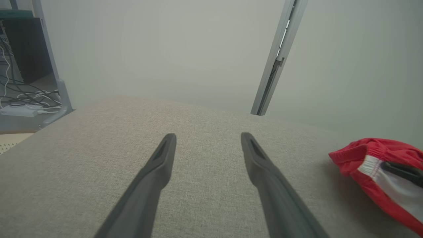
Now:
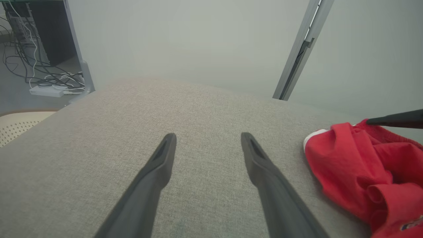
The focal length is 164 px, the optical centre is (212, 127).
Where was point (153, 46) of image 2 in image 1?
[133, 65]
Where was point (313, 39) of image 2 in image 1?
[284, 58]
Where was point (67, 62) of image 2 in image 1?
[42, 80]
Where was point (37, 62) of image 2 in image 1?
[10, 81]
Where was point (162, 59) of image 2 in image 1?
[142, 77]
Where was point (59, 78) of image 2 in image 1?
[33, 96]
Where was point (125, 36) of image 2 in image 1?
[104, 56]
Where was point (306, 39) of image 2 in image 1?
[277, 58]
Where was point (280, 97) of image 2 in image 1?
[258, 111]
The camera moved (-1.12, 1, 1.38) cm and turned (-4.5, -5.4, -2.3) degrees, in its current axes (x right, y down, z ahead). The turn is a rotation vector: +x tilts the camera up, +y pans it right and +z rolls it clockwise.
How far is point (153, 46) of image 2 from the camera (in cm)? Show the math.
In image 1: (133, 65)
Lens distortion: small
Corrected for the turn = (133, 65) rotated by (4.5, 5.4, 2.3) degrees = (152, 50)
Disparity in y = 50 - 46 = 4 px, too small to triangulate
Depth ≈ 68.4 cm
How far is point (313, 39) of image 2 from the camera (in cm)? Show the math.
In image 1: (284, 58)
Lens distortion: small
Corrected for the turn = (284, 58) rotated by (4.5, 5.4, 2.3) degrees = (310, 42)
Disparity in x = 310 - 313 = -3 px, too small to triangulate
Depth ≈ 56.7 cm
